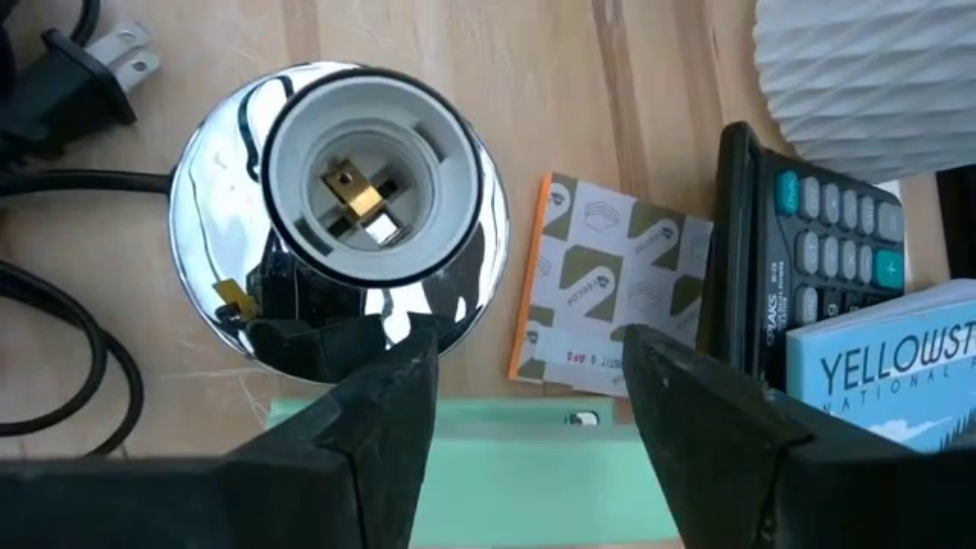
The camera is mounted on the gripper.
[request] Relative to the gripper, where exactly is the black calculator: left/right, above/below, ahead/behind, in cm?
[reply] 11.2 centimetres to the right / 0.3 centimetres up / 8.6 centimetres forward
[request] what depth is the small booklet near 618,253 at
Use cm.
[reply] 18.7 centimetres
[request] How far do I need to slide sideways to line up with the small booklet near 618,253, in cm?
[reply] 3.9 centimetres to the right
